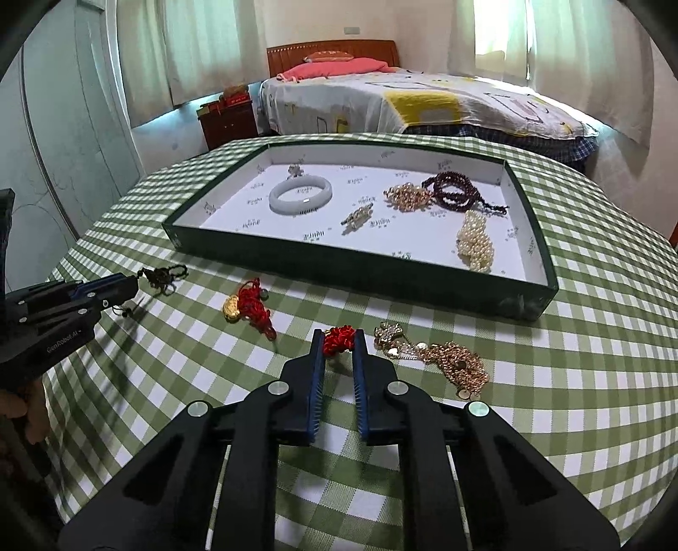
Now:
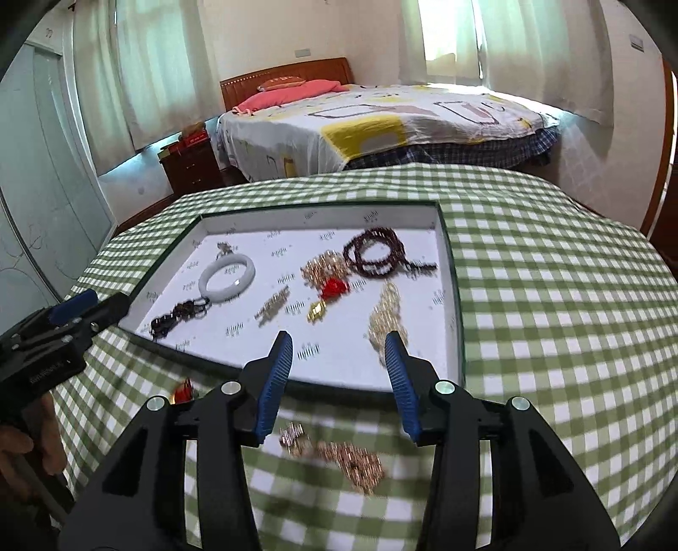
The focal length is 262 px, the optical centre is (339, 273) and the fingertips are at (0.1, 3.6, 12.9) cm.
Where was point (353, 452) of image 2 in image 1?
[458, 352]
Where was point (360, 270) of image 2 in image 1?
[440, 201]
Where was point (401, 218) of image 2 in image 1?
[470, 171]
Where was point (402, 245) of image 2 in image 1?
[476, 189]
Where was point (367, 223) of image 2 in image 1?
[440, 169]
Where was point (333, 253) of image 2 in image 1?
[414, 185]
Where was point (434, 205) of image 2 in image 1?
[502, 163]
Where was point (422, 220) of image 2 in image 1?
[489, 175]
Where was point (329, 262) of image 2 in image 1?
[413, 189]
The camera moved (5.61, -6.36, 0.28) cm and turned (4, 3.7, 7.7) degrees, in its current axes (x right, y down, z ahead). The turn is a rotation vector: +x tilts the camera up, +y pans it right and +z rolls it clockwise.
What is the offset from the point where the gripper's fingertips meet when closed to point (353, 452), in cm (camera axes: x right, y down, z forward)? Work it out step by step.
Match in image 1: (458, 352)
Lens distortion: too large to triangulate
Depth by eye ≈ 13.2 cm
Right of the camera ≈ 0.8 cm
Down from the camera ≈ 10.8 cm
Offset = (right, down, depth) - fingertips = (0.8, 10.8, 13.2) - (0.1, 3.6, 12.9) = (0.7, 7.2, 0.3) cm
Between the fingers? no
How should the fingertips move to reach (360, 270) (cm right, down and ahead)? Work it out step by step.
Match in image 1: (440, 201)
Lens distortion: too large to triangulate
Depth by eye ≈ 24.8 cm
Right of the camera = (x - centre x) × depth / focal length = (360 - 339) × 24.8 / 262 = 2.0 cm
Down from the camera = (y - centre y) × depth / focal length = (270 - 273) × 24.8 / 262 = -0.3 cm
Offset = (right, down, depth) - fingertips = (2.0, -0.3, 24.8) - (0.1, 3.6, 12.9) = (1.9, -3.9, 11.9) cm
Between the fingers? no
